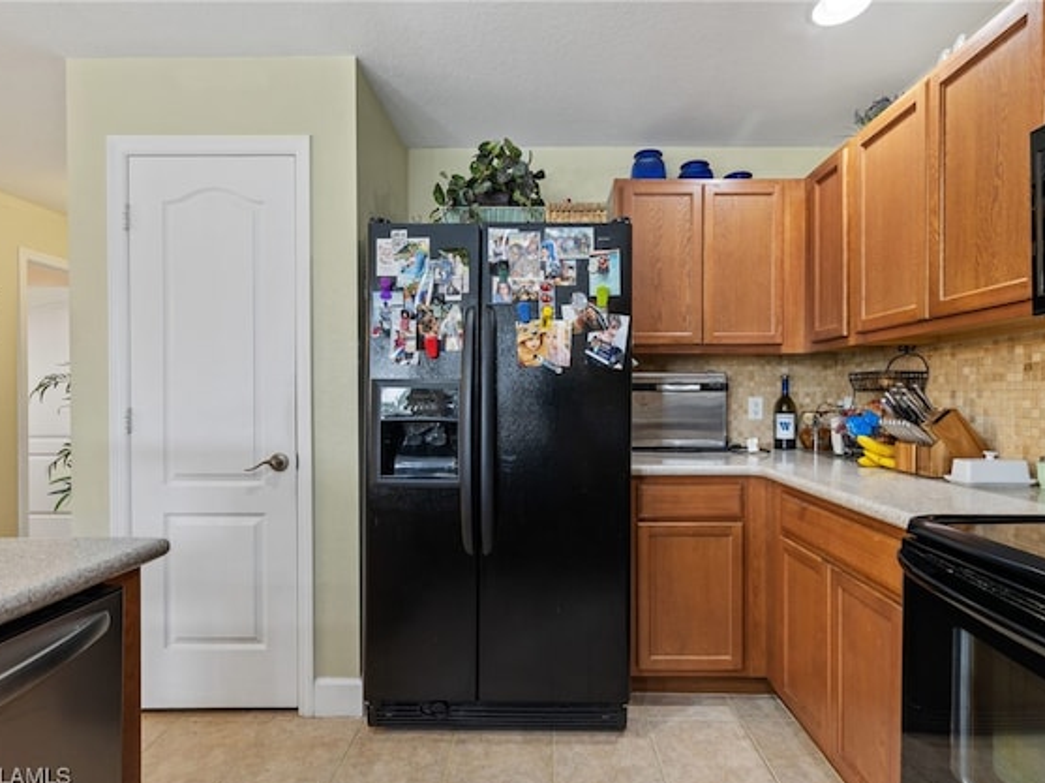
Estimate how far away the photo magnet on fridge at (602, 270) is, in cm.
199.1
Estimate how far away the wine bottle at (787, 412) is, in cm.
274.2
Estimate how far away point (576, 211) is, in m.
2.192
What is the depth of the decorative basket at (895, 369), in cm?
237.5
